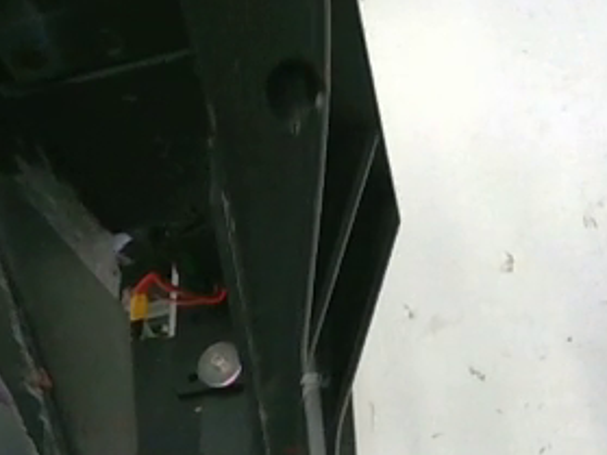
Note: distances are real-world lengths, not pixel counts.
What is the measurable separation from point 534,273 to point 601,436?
0.305ft

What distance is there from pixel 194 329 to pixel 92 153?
368 mm

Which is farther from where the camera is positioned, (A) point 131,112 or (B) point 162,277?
(B) point 162,277

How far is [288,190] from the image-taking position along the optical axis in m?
0.12

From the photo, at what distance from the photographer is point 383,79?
22.84 inches

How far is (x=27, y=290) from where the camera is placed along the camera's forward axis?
126mm

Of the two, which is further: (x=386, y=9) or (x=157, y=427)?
(x=386, y=9)

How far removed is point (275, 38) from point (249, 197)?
0.02 metres

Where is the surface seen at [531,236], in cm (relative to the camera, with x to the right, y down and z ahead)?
(11.9, 0.5, 47.1)

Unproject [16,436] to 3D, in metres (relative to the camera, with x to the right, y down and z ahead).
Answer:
(-0.179, 0.131, 0.515)

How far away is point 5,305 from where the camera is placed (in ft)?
0.41

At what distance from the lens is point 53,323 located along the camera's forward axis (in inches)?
5.17

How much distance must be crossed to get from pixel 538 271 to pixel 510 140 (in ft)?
0.30

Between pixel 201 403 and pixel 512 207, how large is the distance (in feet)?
0.67

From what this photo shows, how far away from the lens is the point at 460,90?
550 millimetres

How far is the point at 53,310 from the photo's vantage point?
132 millimetres

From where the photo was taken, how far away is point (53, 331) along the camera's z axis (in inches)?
5.15

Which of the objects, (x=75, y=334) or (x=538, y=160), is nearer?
(x=75, y=334)

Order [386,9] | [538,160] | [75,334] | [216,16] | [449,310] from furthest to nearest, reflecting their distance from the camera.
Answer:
1. [386,9]
2. [538,160]
3. [449,310]
4. [75,334]
5. [216,16]

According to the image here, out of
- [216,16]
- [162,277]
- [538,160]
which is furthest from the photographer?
[162,277]

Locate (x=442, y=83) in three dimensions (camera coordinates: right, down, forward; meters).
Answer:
(0.086, -0.090, 0.559)

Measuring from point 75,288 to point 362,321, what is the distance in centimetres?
5.1

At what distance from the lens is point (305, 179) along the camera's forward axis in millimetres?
116
